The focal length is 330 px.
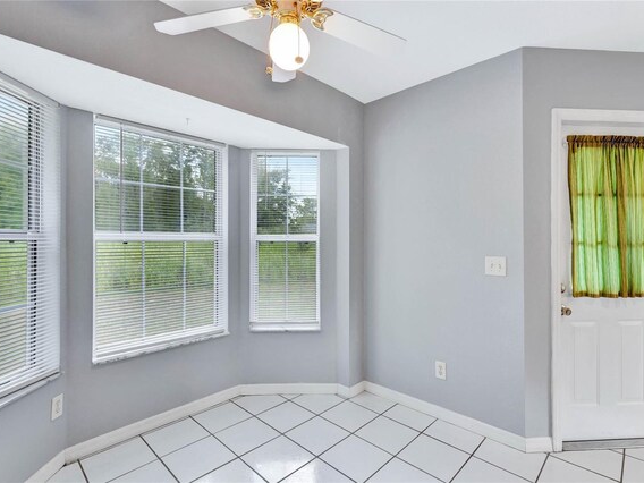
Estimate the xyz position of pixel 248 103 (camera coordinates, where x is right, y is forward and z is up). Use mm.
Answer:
(-451, 2030, 854)

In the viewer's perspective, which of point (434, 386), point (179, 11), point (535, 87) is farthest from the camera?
point (434, 386)

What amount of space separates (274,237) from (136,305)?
114 centimetres

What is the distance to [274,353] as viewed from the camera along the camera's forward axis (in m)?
2.82

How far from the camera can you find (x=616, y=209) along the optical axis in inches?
81.7

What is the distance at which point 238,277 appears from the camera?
2791 millimetres

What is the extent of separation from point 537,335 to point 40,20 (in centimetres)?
295

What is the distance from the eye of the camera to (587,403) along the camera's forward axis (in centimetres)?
211

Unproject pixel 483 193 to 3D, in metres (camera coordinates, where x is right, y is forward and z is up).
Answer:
(1.09, 2.18, 0.33)

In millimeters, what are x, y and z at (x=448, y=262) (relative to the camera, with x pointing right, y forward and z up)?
(919, 2353, -151)

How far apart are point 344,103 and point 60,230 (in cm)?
213

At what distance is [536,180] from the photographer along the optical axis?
2009 millimetres

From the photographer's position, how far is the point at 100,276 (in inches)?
82.7

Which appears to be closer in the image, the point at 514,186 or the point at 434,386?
the point at 514,186

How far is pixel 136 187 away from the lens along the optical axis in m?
2.25

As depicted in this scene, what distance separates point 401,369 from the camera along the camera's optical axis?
263cm

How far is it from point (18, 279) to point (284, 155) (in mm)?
1917

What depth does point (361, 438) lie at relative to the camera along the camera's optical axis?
217cm

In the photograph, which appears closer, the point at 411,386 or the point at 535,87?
the point at 535,87

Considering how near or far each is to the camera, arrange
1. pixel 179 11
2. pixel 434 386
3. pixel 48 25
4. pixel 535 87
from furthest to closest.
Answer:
1. pixel 434 386
2. pixel 535 87
3. pixel 179 11
4. pixel 48 25

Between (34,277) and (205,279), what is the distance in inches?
41.3

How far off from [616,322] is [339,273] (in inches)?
76.2

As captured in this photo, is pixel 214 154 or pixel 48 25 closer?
pixel 48 25
